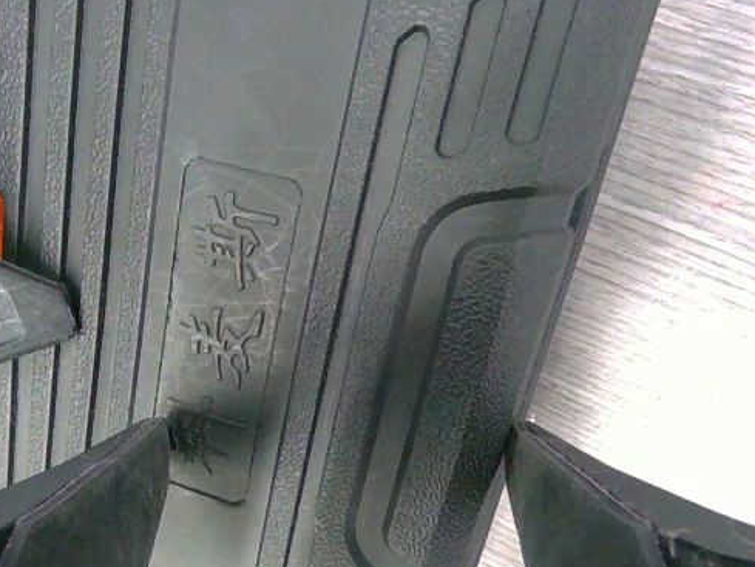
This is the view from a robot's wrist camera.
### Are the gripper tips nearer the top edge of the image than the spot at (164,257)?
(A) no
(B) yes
(A) no

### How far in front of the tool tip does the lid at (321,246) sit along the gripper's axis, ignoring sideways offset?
16 millimetres

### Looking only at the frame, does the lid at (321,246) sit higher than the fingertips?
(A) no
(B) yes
(B) yes

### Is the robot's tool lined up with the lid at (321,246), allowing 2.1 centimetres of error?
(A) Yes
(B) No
(B) No

